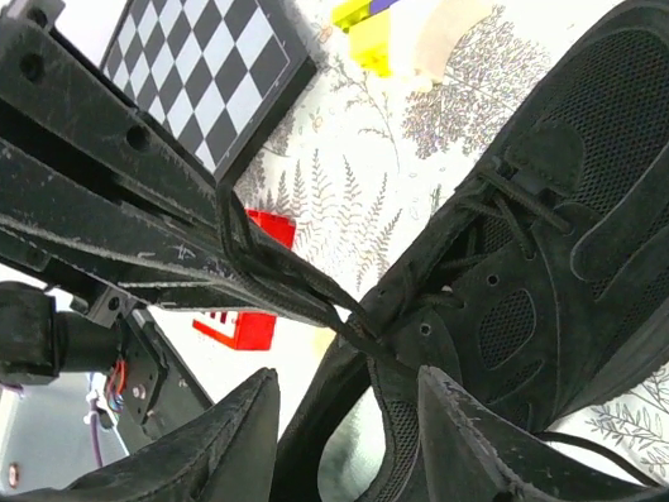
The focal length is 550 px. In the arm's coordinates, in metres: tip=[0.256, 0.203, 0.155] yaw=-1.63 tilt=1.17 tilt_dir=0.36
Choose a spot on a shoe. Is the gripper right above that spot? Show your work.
Shoe: at (570, 262)
Going straight down, the gripper lands at: (487, 376)
Error right in the picture ≈ 0.031 m
Error up in the picture ≈ 0.040 m
Picture right, in the arm's axes = (cos(yaw), sin(yaw)) = (cos(-1.63), sin(-1.63)) = (-0.059, -0.998)
Picture up, in the arm's axes = (-sin(yaw), cos(yaw)) = (0.998, -0.059)
Move = error right × picture right + error up × picture up = 0.031 × (-0.059, -0.998) + 0.040 × (0.998, -0.059) = (0.038, -0.033) m
Goal = tip + move = (0.256, 0.203) + (0.038, -0.033) = (0.294, 0.170) m
Distance to move = √(0.038² + (-0.033)²) = 0.050 m
Lined up (within 0.02 m)? 0.050 ≥ 0.02, so no
